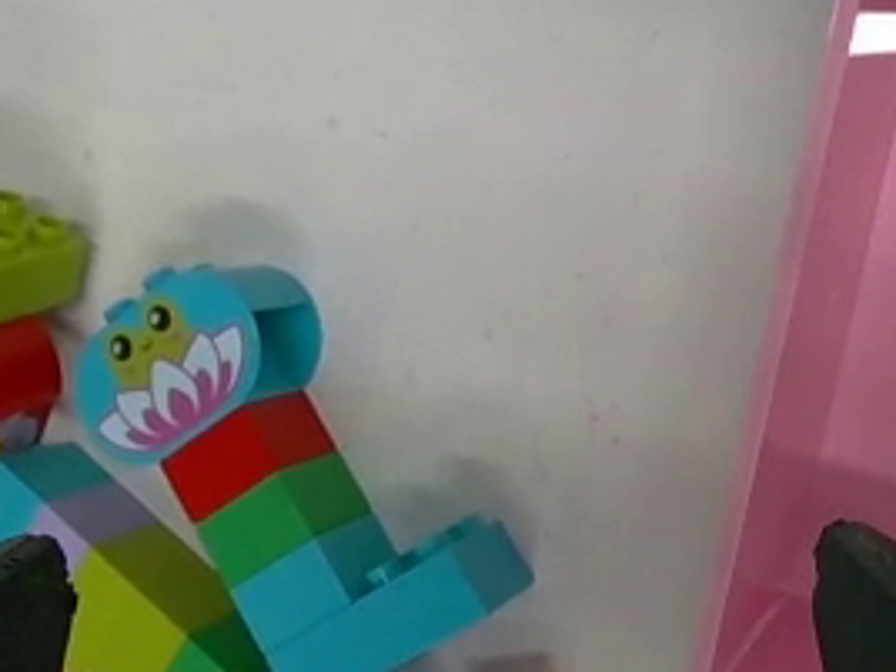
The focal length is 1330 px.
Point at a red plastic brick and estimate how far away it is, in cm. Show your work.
Location: (265, 436)
Endpoints: (176, 487), (316, 415)
Size in the image = √((316 − 176)² + (487 − 415)²) = 157 px
Actual size ≈ 4.1 cm
Distance from the camera = focal length × actual size ÷ size in the image = 1330 × 4.1 ÷ 157 = 34.7 cm
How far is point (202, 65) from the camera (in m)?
0.36
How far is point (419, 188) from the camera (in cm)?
34.1
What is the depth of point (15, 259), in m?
0.35
